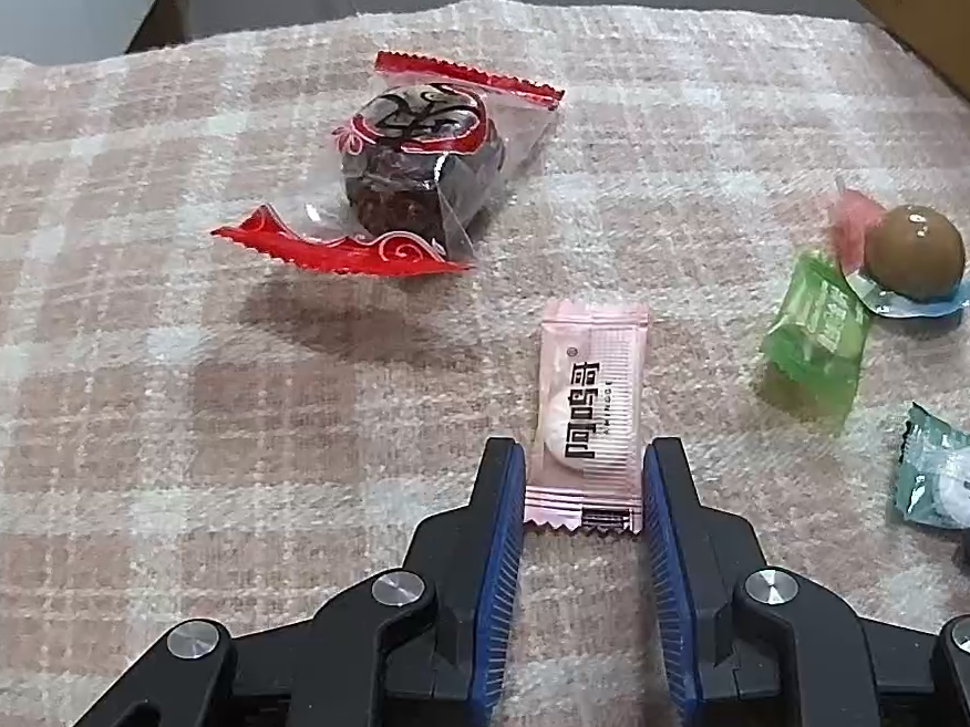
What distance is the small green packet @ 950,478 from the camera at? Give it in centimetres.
12.8 cm.
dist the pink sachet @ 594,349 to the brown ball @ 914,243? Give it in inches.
3.4 in.
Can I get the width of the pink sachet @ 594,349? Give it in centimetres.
1.9 cm.
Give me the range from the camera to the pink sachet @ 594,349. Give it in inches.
5.2 in.
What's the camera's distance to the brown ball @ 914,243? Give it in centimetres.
15.5 cm.
